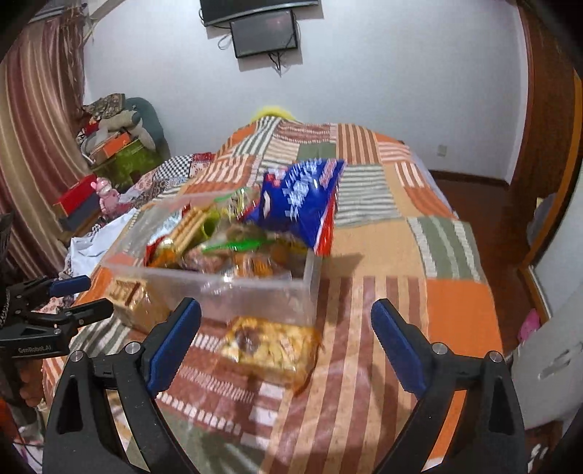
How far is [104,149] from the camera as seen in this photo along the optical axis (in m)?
1.043

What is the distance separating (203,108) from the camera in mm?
1336

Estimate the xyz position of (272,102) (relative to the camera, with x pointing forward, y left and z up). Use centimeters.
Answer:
(128.6, 8.3, 92.5)

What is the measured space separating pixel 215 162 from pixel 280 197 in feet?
1.732

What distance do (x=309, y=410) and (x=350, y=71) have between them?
1.559 m

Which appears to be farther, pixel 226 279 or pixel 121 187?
pixel 121 187

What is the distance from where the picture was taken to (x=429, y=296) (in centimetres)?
19.0

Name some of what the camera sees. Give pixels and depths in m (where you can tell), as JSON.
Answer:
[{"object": "blue bag", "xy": [302, 197], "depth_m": 0.165}, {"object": "screen", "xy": [265, 32]}, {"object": "yellow snack pack", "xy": [269, 346], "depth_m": 0.160}, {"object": "clear plastic bin", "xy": [254, 287]}, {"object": "pink toy", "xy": [106, 193], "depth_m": 0.825}, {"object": "golden biscuit pack", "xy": [131, 298], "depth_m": 0.183}]

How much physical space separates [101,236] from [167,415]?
809mm

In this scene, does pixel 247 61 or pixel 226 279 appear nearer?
pixel 226 279

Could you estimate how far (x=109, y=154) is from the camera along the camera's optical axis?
108.4cm

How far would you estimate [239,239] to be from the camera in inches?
8.76

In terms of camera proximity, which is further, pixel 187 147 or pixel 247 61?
pixel 187 147

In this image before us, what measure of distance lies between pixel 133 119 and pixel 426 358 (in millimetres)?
1879

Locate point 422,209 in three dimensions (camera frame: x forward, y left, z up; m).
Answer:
(0.321, -0.228, 0.054)

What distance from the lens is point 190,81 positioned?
1.181m

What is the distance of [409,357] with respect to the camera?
0.216ft

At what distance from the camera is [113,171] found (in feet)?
3.947
